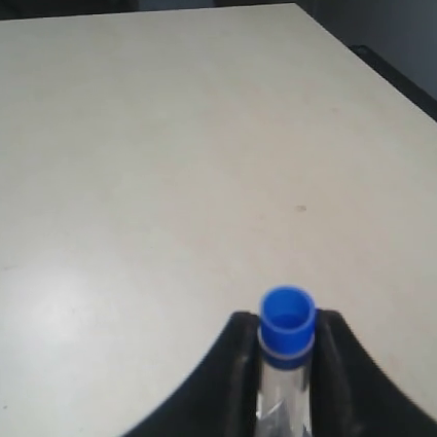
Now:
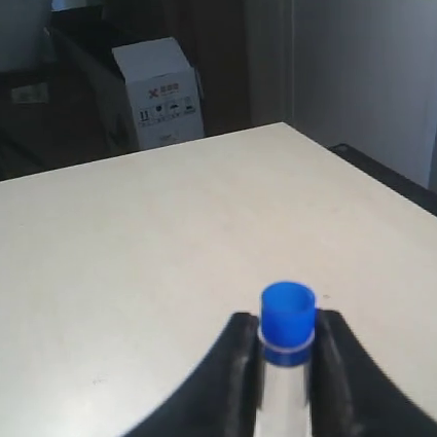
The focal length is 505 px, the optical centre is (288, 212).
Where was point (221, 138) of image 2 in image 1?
[223, 12]
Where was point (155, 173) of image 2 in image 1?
[139, 41]
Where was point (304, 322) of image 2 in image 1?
moved
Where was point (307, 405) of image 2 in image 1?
moved
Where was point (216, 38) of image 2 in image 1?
out of view
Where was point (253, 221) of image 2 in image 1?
[242, 111]
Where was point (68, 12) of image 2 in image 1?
out of view
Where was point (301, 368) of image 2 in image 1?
moved
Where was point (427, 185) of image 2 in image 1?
out of view
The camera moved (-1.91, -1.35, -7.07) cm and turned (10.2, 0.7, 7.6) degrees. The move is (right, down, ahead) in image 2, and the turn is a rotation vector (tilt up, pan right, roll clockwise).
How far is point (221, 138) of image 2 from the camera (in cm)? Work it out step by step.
Same point in image 1: (223, 12)
Lens distortion: small
Without the rotation = (223, 12) rotated by (-10.2, -0.7, -7.6) degrees = (201, 120)
Disparity in x = 201 − 221 = -20 px
Pixels from centre = 201 − 288 = -87 px
Depth = (focal length × move right − pixels from centre × move ahead) ÷ disparity = (505 × (-1.91) − (-87) × (-7.07)) ÷ (-20) = (-964.55 − 615.09) ÷ (-20) = -1579.64 ÷ (-20) = 79.0 cm
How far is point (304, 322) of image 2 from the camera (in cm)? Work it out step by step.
Same point in image 1: it moved, so can't triangulate
Depth by eye ≈ 10.4 cm
